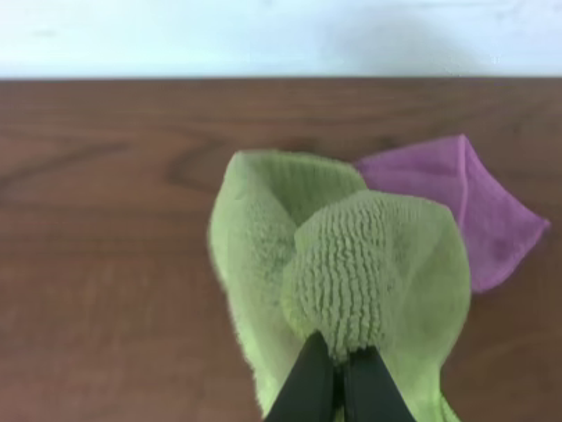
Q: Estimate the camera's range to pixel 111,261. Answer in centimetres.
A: about 32.4 cm
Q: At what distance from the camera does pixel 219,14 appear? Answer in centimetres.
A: about 36.3 cm
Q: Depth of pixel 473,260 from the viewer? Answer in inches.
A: about 11.7 in
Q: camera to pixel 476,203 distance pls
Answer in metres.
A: about 0.311 m
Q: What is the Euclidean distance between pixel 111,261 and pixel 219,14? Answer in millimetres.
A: about 206 mm
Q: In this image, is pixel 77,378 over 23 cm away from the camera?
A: yes
